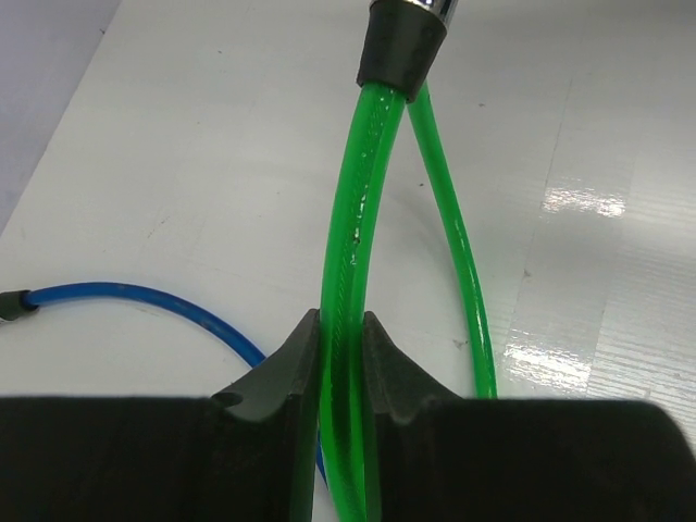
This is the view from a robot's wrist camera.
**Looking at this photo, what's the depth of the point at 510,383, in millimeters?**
249 millimeters

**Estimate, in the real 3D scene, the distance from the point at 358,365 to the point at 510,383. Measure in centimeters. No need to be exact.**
16 centimeters

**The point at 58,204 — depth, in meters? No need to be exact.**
0.39 meters

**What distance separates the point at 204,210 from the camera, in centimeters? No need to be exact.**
34 centimeters

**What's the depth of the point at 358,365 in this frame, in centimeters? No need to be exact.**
12 centimeters

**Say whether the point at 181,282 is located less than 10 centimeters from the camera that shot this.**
No

